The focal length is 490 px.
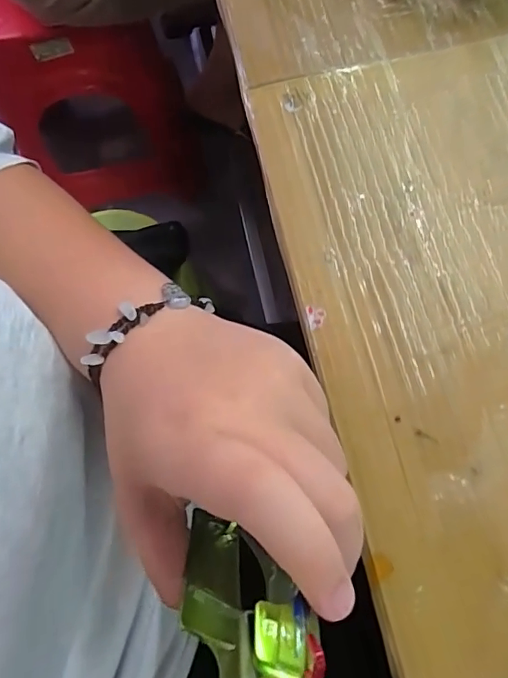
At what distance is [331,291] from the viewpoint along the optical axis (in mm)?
251

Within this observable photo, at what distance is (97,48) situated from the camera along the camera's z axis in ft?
2.469

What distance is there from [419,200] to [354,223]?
4.0 centimetres

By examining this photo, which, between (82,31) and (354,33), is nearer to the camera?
(354,33)

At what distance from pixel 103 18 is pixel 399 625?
31.63 inches

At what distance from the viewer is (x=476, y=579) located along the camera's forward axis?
218 mm

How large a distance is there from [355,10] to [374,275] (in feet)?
0.610

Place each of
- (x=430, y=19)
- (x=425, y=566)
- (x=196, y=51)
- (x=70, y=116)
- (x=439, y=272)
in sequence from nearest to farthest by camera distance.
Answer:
(x=425, y=566)
(x=439, y=272)
(x=430, y=19)
(x=70, y=116)
(x=196, y=51)

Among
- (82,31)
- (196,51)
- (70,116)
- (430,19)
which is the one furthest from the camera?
(196,51)

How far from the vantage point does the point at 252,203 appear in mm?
1034

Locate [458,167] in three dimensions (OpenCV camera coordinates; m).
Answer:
(0.118, -0.099, 0.264)

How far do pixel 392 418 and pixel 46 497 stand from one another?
0.533ft

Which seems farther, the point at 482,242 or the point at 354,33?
the point at 354,33

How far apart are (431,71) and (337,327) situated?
17.5 centimetres

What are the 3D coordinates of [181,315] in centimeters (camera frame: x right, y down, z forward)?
(-3.4, -1.2, 23.2)

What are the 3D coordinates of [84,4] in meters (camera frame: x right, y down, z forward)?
(-0.237, -0.471, 0.648)

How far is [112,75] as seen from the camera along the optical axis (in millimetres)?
793

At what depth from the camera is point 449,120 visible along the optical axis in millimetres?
272

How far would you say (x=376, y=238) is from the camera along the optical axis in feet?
0.836

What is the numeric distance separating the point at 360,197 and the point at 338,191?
0.013 meters

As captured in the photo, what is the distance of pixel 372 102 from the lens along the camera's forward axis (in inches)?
10.84

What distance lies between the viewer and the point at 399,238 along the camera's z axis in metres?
0.254

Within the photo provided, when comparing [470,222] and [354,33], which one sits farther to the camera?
[354,33]
